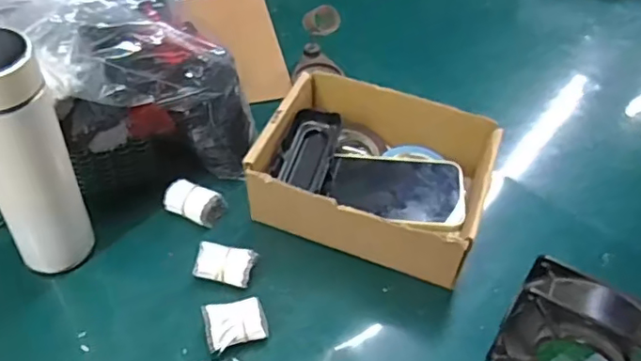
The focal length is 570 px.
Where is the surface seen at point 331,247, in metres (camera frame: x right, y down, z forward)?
(0.011, 0.067, 0.575)

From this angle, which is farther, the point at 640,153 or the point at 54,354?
the point at 640,153

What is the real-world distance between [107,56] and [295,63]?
338mm

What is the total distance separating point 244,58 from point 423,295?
425mm

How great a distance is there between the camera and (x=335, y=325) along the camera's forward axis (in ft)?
1.697

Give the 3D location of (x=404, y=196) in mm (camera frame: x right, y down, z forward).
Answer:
(85, 16, 578)

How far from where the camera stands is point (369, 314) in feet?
1.742

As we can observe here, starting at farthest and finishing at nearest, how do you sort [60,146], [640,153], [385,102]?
1. [640,153]
2. [385,102]
3. [60,146]

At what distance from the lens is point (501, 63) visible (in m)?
0.860

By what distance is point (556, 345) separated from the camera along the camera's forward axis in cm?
44.9

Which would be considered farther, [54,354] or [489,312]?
[489,312]

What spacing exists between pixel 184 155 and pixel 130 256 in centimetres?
12.3

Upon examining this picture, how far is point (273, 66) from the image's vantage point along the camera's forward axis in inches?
30.55

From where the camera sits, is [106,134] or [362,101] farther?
[362,101]

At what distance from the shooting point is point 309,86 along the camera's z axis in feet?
2.104

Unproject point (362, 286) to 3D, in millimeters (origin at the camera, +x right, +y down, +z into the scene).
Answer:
(40, 101, 551)

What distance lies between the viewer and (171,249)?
22.28 inches

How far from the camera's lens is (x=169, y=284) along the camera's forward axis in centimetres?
54.2

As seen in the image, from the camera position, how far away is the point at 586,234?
0.634m

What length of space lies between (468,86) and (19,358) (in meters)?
0.629

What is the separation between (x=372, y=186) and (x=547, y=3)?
0.661 m

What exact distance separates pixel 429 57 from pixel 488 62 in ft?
0.307

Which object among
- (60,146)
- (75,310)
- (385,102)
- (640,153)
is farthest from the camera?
(640,153)
